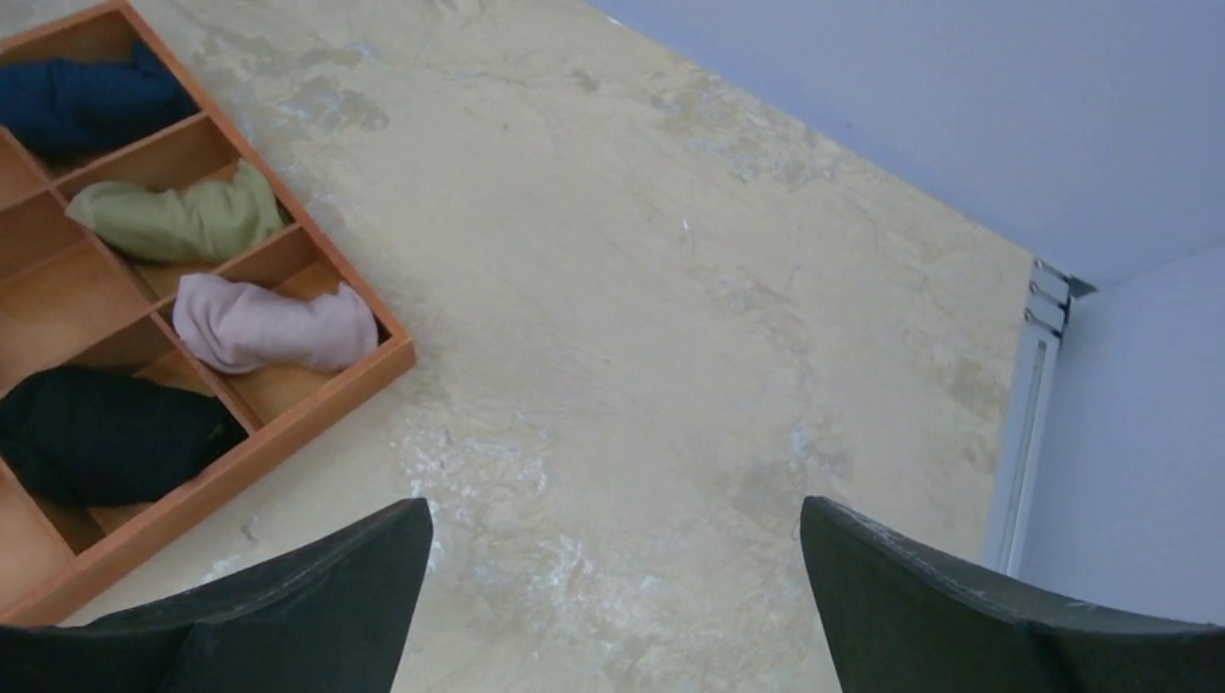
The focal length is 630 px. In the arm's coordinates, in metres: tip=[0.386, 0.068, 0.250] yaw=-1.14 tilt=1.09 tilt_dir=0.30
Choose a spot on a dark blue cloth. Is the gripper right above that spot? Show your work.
Dark blue cloth: pixel (78, 107)
Spot straight below the gripper: (517, 549)
Error right in the picture ~ -0.252 m
Error up in the picture ~ 0.227 m
Picture right, in the arm's axes = (cos(yaw), sin(yaw)) = (cos(-1.14), sin(-1.14)) = (0.418, -0.909)
Picture up, in the arm's axes = (-sin(yaw), cos(yaw)) = (0.909, 0.418)
Move = error right * picture right + error up * picture up = -0.252 * (0.418, -0.909) + 0.227 * (0.909, 0.418) = (0.101, 0.324) m
Goal = tip + move = (0.386, 0.068) + (0.101, 0.324) = (0.487, 0.392) m
Distance to move = sqrt(0.101**2 + 0.324**2) = 0.339 m
Lined up (within 0.02 m)? 0.339 >= 0.02, so no
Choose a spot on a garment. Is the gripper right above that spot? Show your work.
Garment: pixel (197, 224)
Spot straight below the gripper: (517, 549)
Error right in the picture ~ -0.182 m
Error up in the picture ~ 0.163 m
Picture right, in the arm's axes = (cos(yaw), sin(yaw)) = (cos(-1.14), sin(-1.14)) = (0.418, -0.909)
Picture up, in the arm's axes = (-sin(yaw), cos(yaw)) = (0.909, 0.418)
Move = error right * picture right + error up * picture up = -0.182 * (0.418, -0.909) + 0.163 * (0.909, 0.418) = (0.072, 0.234) m
Goal = tip + move = (0.386, 0.068) + (0.072, 0.234) = (0.458, 0.302) m
Distance to move = sqrt(0.072**2 + 0.234**2) = 0.245 m
Lined up (within 0.02 m)? 0.245 >= 0.02, so no
